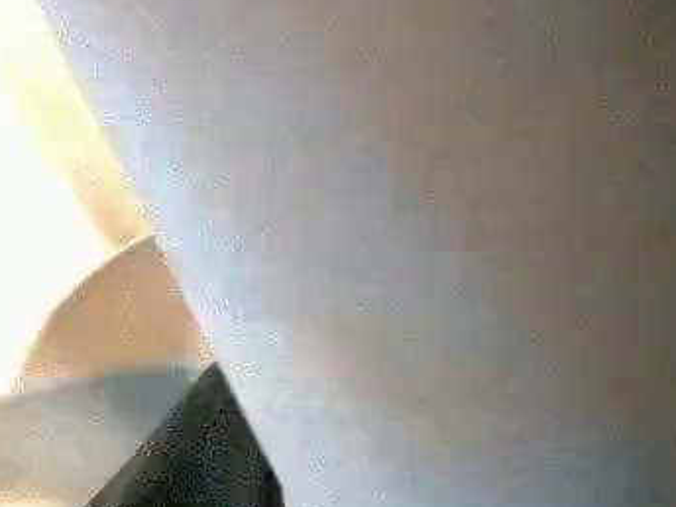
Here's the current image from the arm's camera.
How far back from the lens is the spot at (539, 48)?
Roughly 0.038 m.
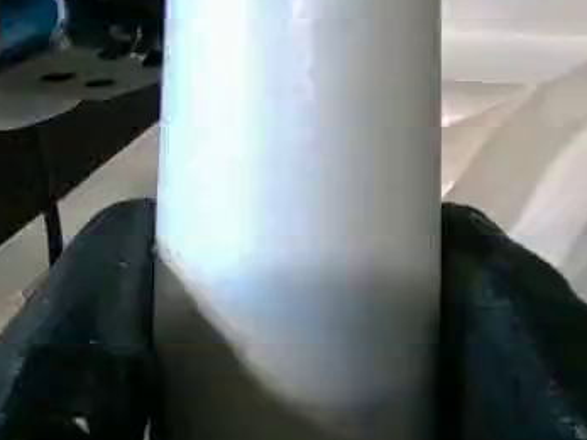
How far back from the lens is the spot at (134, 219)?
Roughly 0.094 m.
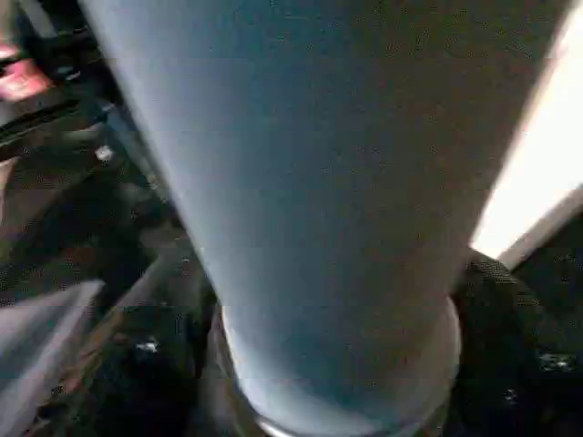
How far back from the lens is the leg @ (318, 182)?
Roughly 0.043 m.
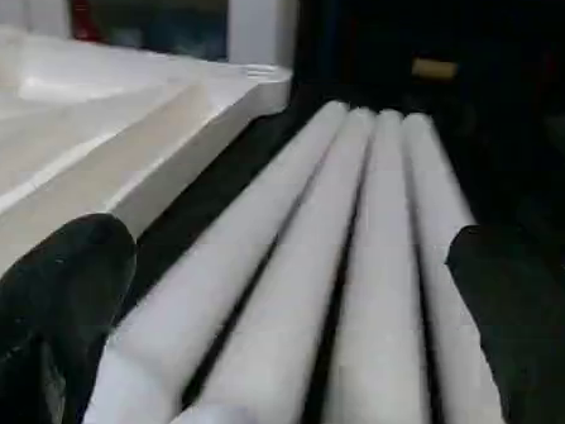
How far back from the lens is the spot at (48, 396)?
Roughly 0.068 m.
